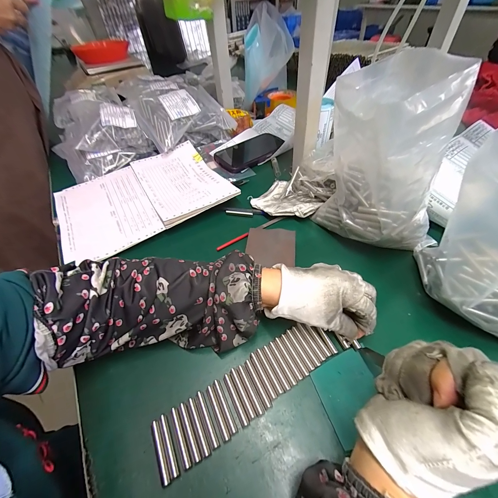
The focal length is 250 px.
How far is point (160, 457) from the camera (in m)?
0.213
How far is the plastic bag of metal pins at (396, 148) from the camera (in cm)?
30.7
